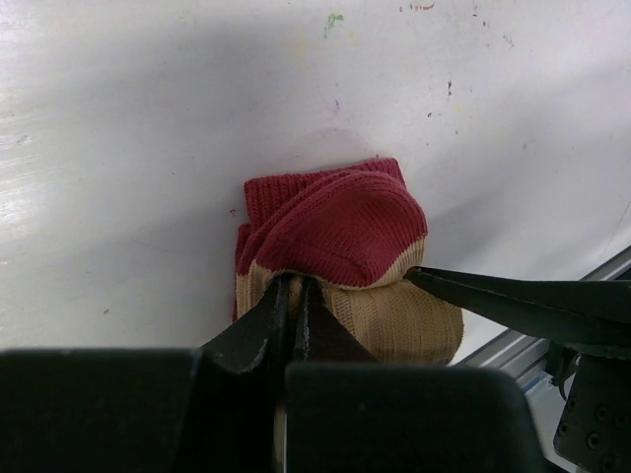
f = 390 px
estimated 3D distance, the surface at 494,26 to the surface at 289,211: 0.138 m
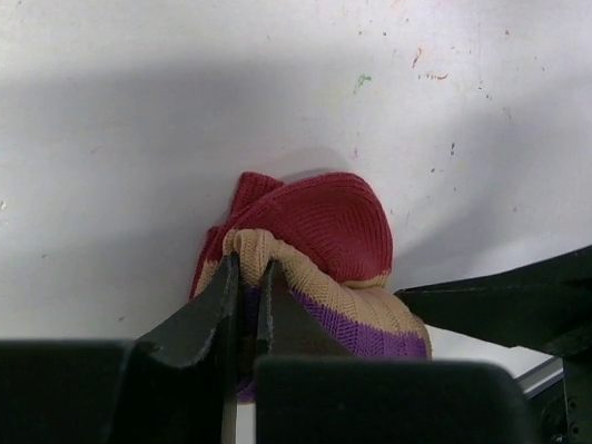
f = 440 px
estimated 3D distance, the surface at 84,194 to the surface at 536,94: 0.239 m
